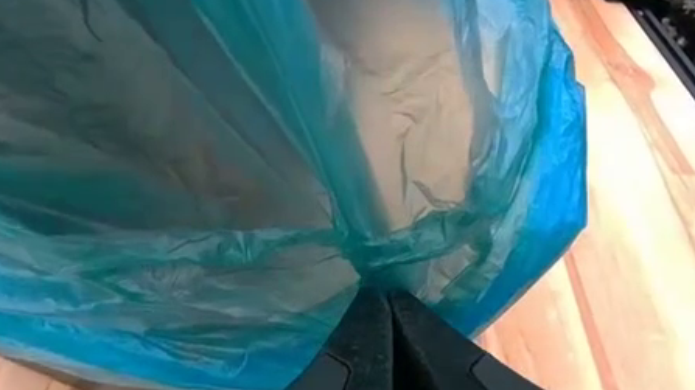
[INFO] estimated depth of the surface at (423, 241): 10.8 centimeters
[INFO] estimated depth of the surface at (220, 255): 11.0 centimeters
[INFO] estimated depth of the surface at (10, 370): 21.5 centimeters
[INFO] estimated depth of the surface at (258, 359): 11.5 centimeters
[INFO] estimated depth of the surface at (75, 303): 11.2 centimeters
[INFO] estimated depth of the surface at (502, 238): 11.2 centimeters
